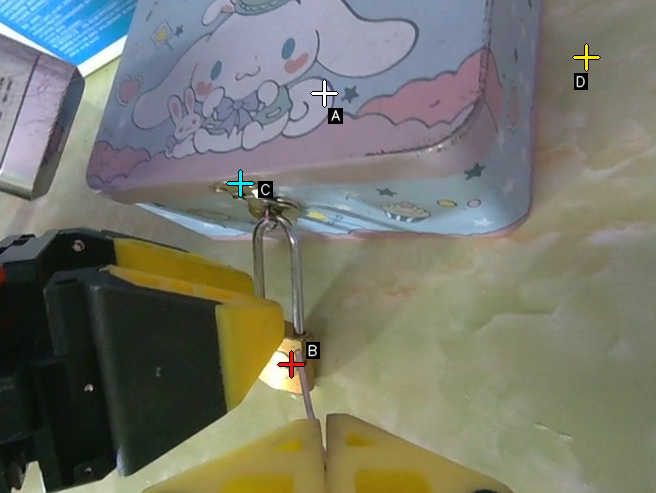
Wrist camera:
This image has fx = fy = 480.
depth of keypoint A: 5.8 inches.
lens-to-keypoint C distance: 6.4 inches.
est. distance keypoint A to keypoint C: 1.6 inches.
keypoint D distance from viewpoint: 7.2 inches.
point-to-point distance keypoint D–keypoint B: 6.5 inches.
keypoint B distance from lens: 7.6 inches.
